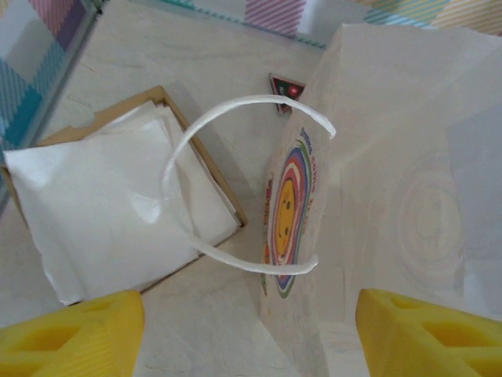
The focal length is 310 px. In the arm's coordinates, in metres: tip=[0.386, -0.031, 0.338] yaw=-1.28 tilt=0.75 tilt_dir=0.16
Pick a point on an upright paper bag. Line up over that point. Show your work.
Upright paper bag: pixel (392, 157)
Spot straight below the gripper: (218, 286)
Offset right in the image ≈ 0.167 m
Offset up in the image ≈ 0.123 m
Image right, in the arm's axes = (cos(yaw), sin(yaw)) = (cos(-1.28), sin(-1.28)) = (0.287, -0.958)
Image up, in the arm's axes = (-sin(yaw), cos(yaw)) = (0.958, 0.287)
Move = offset right · image right + offset up · image up = 0.167 · (0.287, -0.958) + 0.123 · (0.958, 0.287) = (0.166, -0.125) m
Goal = tip + move = (0.386, -0.031) + (0.166, -0.125) = (0.552, -0.156) m
Distance to move = √(0.166² + (-0.125)²) = 0.208 m
Lined up already (within 0.02 m)? 0.208 ≥ 0.02, so no
